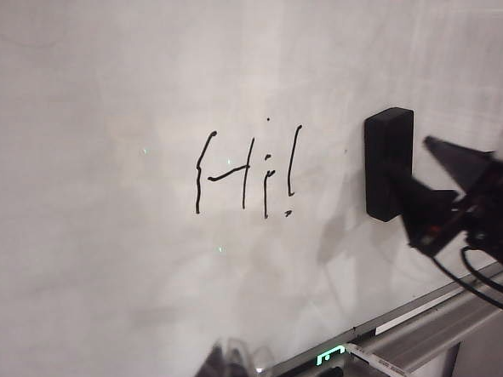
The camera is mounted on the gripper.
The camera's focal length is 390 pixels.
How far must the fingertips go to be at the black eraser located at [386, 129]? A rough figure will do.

Looks like 36 centimetres.

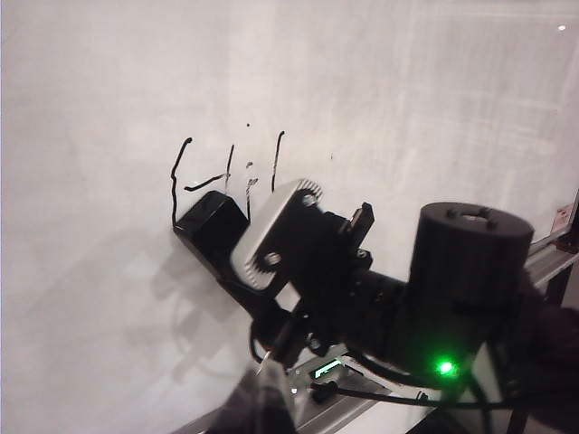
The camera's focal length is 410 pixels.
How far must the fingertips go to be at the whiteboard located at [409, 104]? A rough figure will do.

Looks like 43 centimetres.

